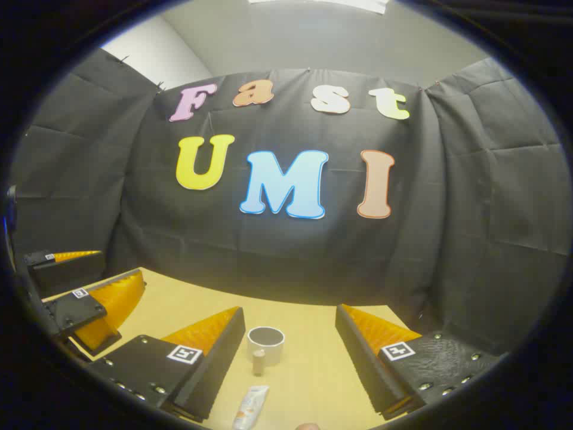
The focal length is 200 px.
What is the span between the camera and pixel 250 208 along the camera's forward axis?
0.813 metres

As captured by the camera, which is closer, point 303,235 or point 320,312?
point 320,312

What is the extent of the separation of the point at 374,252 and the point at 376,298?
256 mm

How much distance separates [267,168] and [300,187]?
0.582ft

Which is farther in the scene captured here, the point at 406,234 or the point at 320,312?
the point at 406,234

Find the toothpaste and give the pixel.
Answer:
(252, 408)

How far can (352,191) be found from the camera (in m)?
0.768

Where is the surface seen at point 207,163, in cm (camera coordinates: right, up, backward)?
(-39.5, 29.0, -86.7)

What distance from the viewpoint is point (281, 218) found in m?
0.794

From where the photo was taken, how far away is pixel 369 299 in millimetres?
730

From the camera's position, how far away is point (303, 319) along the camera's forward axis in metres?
0.537

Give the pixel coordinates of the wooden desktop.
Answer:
[313, 369]

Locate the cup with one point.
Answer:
[266, 344]

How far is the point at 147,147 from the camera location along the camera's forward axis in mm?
854

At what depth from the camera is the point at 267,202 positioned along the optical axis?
0.809 meters

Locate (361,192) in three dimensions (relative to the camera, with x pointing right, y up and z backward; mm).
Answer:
(317, 109, -763)

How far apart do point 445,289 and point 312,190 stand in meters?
0.813

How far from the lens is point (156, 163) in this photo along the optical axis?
86.0cm

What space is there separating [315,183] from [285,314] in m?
0.589
